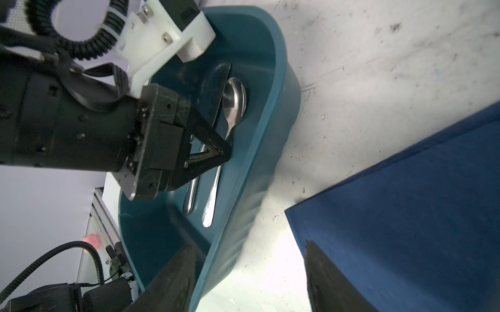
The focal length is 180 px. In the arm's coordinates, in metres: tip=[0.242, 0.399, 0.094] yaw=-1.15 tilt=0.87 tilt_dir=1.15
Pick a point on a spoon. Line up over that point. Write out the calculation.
Spoon: pixel (235, 93)
Going straight down, the gripper lands at: (291, 225)
Gap right in the picture ≈ -0.057 m
Gap up in the picture ≈ 0.120 m
Picture right, in the arm's axes = (cos(yaw), sin(yaw)) = (cos(-1.15), sin(-1.15)) = (0.408, -0.913)
Picture up, in the arm's axes = (-sin(yaw), cos(yaw)) = (0.913, 0.408)
Move = gap right · picture right + gap up · picture up = -0.057 · (0.408, -0.913) + 0.120 · (0.913, 0.408) = (0.086, 0.101) m
Goal = tip + move = (0.242, 0.399) + (0.086, 0.101) = (0.328, 0.500) m
Length of the move = √(0.086² + 0.101²) = 0.133 m
Lined up to begin with (within 0.02 m)? 0.133 ≥ 0.02, so no
